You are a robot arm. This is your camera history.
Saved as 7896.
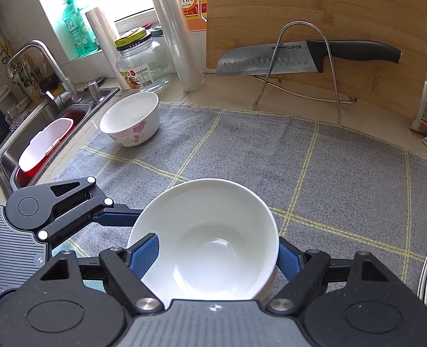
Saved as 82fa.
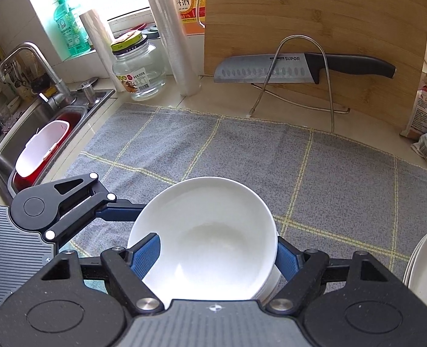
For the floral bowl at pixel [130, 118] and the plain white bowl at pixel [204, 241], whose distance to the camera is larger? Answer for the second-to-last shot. the floral bowl
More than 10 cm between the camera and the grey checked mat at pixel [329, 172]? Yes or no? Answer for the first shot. yes
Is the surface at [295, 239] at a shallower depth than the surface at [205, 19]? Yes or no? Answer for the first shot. yes
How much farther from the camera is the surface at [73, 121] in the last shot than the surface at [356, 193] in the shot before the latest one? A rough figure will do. 31 cm
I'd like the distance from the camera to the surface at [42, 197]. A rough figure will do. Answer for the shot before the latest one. approximately 14 cm
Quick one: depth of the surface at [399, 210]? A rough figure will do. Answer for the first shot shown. approximately 20 cm
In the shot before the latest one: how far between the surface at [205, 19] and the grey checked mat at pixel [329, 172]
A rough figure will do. approximately 32 cm
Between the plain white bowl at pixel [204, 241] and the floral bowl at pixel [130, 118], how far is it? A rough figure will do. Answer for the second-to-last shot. approximately 31 cm
